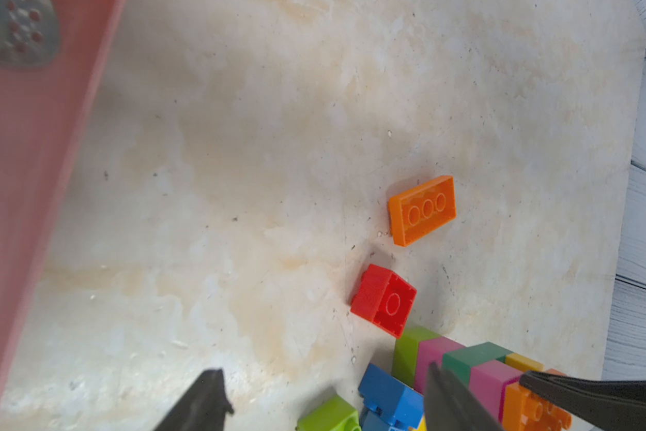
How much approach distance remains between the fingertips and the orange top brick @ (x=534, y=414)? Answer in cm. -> 5.3 centimeters
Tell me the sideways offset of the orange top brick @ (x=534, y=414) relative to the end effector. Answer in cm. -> 11.7 centimeters right
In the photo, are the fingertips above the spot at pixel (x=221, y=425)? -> yes
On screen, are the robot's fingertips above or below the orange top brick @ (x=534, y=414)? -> above
